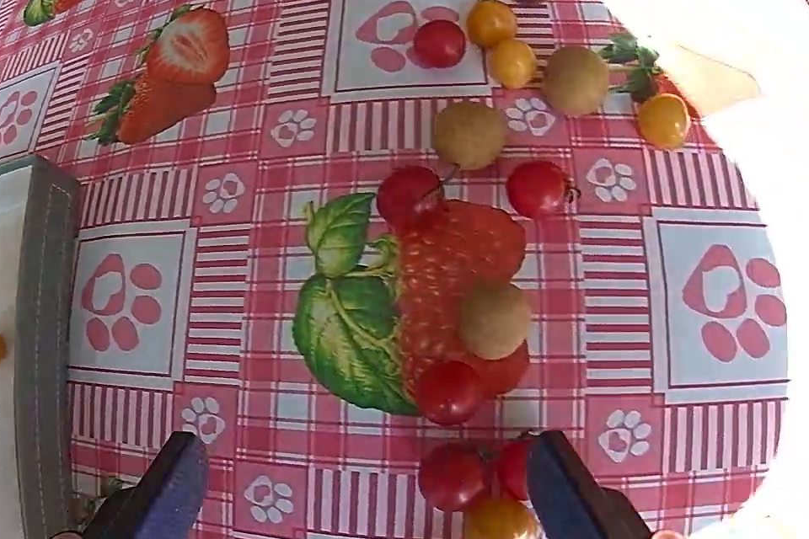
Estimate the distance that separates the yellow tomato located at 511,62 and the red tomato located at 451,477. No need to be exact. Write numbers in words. Six inches
